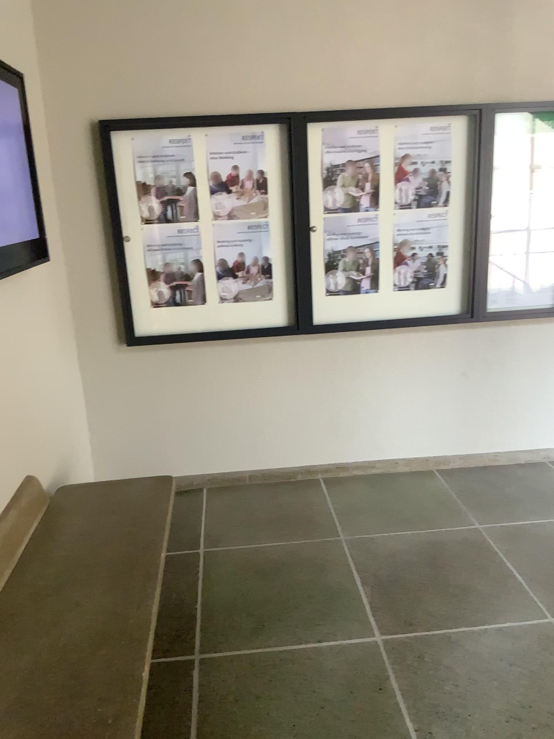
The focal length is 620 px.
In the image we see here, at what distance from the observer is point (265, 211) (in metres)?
3.20

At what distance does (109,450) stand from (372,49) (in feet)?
8.30

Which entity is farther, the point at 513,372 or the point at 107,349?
the point at 513,372

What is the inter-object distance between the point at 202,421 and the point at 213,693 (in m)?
1.63

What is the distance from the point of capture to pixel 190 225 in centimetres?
319

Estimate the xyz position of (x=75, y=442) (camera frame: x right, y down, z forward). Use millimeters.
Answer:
(-992, 397, 3041)

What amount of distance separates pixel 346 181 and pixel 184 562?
6.72ft

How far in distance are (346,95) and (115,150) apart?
119 cm

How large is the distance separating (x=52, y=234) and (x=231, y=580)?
1892 mm

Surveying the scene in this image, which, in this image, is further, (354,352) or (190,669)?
(354,352)

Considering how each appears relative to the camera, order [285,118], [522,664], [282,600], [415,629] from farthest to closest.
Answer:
[285,118] > [282,600] > [415,629] > [522,664]

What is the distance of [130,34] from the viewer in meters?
2.93

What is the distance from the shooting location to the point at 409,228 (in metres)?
3.30

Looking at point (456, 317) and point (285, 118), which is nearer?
point (285, 118)

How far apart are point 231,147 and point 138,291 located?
2.89ft

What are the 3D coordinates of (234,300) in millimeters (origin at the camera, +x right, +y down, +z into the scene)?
(-227, -330, 3322)

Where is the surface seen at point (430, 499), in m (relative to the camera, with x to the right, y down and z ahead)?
(0.82, 0.74, 3.29)

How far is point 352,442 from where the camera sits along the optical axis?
361cm

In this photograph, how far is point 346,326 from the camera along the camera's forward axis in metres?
3.41

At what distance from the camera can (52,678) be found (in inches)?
61.5

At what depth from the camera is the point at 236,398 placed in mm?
3473

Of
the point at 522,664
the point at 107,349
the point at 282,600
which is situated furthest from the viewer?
the point at 107,349

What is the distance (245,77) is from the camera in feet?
9.93
